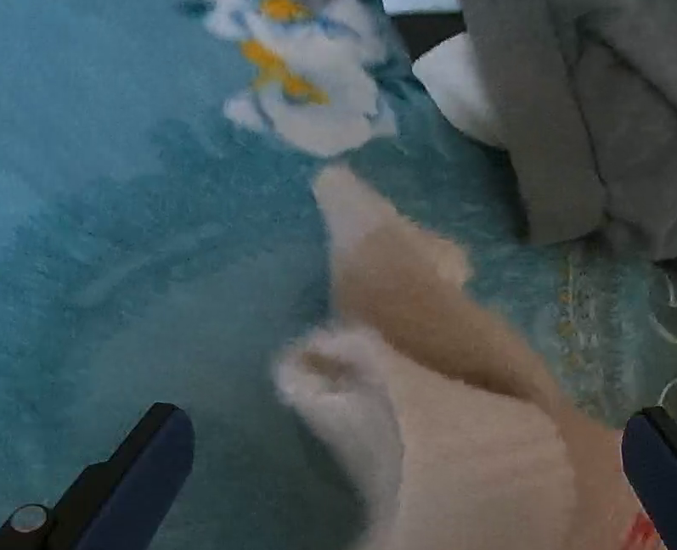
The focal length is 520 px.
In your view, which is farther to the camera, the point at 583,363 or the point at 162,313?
the point at 583,363

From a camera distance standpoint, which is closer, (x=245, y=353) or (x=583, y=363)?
(x=245, y=353)

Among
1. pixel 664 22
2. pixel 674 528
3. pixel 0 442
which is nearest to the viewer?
pixel 674 528

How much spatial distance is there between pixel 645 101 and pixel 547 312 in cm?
12.0

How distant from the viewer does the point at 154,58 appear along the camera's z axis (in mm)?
200

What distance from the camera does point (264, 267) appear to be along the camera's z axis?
0.205 metres

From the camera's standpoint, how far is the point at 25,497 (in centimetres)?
15.4

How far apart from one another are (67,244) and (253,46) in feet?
0.388

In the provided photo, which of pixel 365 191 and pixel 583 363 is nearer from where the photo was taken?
pixel 365 191

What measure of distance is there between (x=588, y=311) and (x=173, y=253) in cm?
21.4

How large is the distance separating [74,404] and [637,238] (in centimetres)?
26.9

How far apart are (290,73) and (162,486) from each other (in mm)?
184

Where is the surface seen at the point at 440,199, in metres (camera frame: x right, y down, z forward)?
(0.048, -0.036, 0.242)

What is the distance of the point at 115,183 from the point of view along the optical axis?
18.8cm

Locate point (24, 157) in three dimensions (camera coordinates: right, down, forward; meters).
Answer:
(-0.124, -0.043, 0.174)

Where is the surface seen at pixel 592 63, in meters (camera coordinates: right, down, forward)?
(0.114, -0.097, 0.205)

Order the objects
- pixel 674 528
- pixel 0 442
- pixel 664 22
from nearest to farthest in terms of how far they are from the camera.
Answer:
pixel 674 528
pixel 0 442
pixel 664 22

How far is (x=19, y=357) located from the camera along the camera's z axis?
0.535 feet

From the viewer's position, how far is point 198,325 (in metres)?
0.191

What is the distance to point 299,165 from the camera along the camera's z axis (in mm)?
218

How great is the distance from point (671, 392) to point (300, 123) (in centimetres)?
27.8

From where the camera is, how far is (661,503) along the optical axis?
0.269 feet

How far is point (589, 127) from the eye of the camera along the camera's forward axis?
214mm
